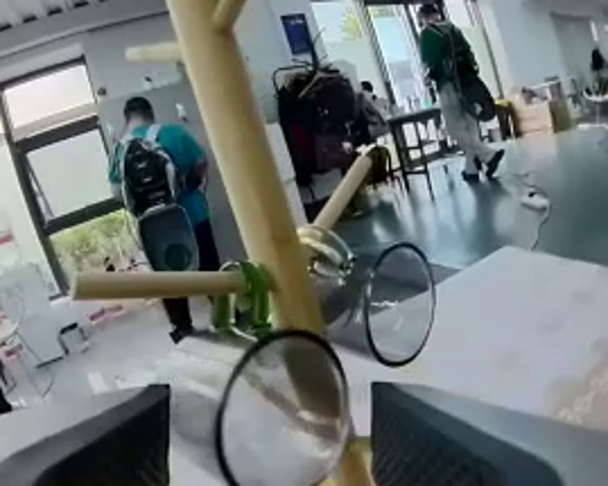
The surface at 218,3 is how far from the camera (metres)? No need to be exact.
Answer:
0.1 meters
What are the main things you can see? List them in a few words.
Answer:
Wooden stand with pegs, glasses, people with bags, windows, table, gripper fingers
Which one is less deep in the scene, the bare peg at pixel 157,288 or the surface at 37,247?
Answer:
The bare peg at pixel 157,288
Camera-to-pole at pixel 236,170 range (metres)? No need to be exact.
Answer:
0.1 meters
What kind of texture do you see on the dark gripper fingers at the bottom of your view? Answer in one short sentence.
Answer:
The dark gripper fingers have a fine, textured pattern on their inner faces.
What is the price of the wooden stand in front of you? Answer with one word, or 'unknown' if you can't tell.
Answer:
Unknown
